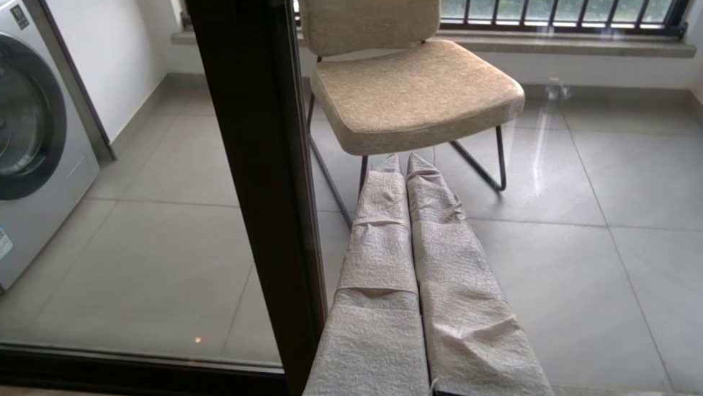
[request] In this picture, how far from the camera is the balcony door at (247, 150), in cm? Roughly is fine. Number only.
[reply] 61
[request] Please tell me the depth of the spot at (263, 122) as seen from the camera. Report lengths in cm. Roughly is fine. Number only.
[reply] 57
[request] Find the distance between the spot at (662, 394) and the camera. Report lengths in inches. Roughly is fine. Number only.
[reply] 45
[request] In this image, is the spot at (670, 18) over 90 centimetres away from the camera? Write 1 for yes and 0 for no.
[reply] 1
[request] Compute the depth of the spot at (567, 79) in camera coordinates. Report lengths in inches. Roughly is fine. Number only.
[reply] 80
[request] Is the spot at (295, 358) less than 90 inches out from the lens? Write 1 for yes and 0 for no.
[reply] 1
